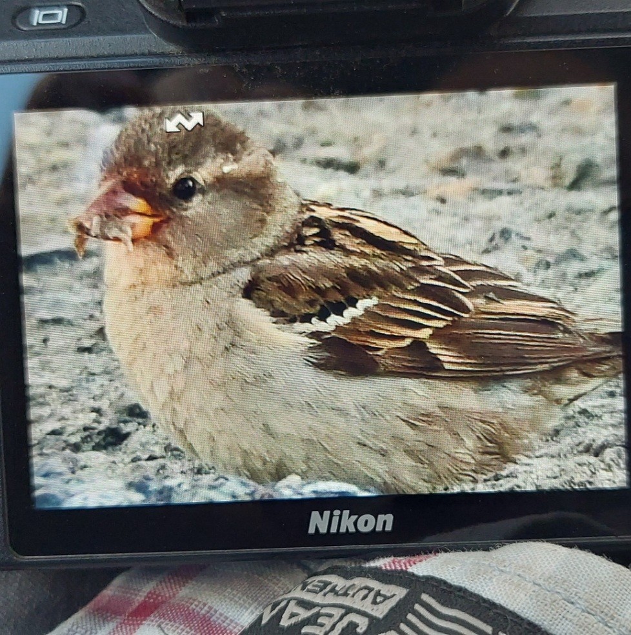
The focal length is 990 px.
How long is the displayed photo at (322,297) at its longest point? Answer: Roughly 6.4 cm at its longest.
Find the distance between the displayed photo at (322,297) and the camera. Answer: Roughly 10.7 cm from the viewpoint.
